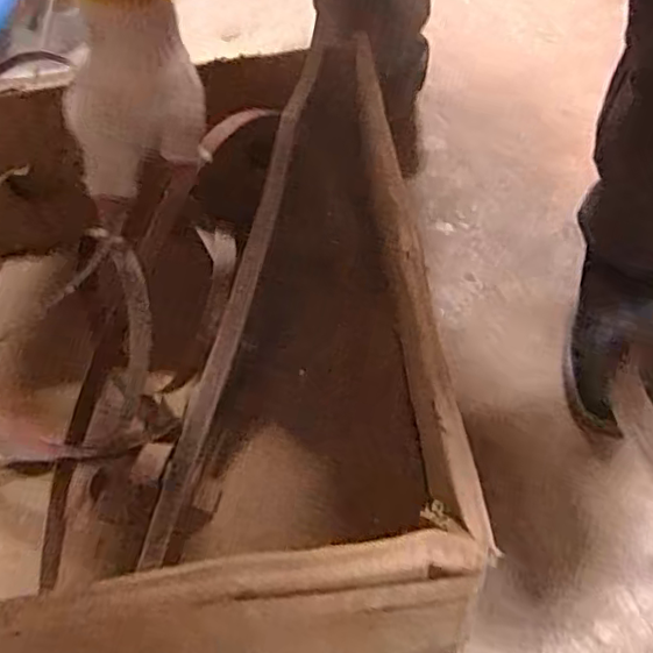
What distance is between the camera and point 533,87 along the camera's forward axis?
84.8 cm

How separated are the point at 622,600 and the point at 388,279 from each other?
0.295m

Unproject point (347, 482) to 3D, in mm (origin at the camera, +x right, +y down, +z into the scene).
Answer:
(16, 117, 593)

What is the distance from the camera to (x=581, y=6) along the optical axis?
895 millimetres

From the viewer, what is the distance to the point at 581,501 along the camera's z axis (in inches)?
22.63

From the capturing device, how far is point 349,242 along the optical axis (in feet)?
2.116

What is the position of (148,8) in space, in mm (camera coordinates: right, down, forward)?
(-116, -208, 402)

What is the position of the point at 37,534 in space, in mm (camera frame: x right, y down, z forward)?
(-235, 158, 586)

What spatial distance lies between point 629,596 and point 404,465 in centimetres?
17.8

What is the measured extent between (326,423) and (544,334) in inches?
8.71

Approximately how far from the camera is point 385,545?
343 millimetres

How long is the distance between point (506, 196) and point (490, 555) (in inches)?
18.84

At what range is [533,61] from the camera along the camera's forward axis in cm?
87.0

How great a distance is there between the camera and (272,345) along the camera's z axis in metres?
0.628

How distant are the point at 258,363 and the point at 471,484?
29.9cm

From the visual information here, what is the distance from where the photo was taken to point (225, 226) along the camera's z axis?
1.896 feet

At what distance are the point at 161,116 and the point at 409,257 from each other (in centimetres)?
18.9

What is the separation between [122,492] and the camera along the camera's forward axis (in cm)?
58.1
